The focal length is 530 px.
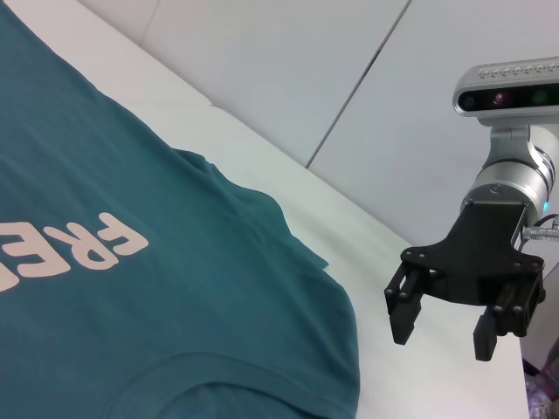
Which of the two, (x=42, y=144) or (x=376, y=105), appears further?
(x=376, y=105)

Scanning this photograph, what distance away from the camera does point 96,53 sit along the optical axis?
2.543ft

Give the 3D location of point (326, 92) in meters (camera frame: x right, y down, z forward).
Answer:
(0.084, -0.193, 0.848)

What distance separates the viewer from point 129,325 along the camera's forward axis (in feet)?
1.109

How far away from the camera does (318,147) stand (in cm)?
87.1

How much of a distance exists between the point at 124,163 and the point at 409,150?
46.7cm

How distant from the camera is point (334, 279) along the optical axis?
533mm

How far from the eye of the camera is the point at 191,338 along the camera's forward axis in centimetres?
36.0

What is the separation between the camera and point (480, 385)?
549mm

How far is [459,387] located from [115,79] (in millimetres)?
564

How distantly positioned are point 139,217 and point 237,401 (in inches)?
7.44

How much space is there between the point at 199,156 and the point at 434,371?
34.1 centimetres

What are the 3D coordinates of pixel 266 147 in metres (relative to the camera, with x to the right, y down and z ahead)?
(-0.011, -0.105, 0.857)

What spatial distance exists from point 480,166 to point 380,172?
146 mm

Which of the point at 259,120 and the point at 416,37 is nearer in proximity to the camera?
the point at 416,37

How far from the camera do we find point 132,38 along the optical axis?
0.952 m

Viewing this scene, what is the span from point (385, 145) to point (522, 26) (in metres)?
0.243

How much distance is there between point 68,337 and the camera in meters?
0.302

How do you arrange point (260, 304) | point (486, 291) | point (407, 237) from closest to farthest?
point (486, 291)
point (260, 304)
point (407, 237)

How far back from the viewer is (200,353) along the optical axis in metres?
0.352

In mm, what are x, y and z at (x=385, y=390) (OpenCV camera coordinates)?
(92, 146, 441)

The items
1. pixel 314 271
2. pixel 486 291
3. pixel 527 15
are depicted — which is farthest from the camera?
pixel 527 15

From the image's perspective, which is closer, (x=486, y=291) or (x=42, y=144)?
(x=486, y=291)
